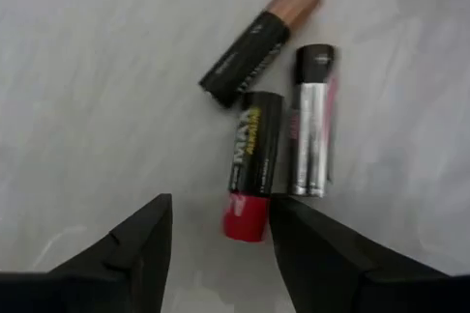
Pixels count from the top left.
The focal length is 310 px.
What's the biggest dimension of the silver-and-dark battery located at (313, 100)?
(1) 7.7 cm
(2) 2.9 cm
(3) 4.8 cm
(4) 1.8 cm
(3) 4.8 cm
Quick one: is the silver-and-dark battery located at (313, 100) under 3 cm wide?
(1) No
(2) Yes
(2) Yes
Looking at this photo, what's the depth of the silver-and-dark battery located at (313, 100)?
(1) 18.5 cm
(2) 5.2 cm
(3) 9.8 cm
(3) 9.8 cm
